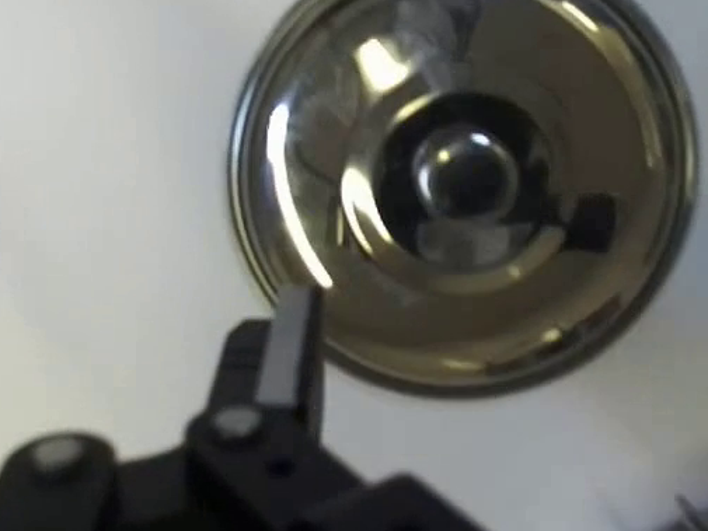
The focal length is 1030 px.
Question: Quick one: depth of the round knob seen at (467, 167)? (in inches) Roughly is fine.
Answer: About 8 in.

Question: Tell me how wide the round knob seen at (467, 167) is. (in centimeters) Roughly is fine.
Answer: About 2 cm.

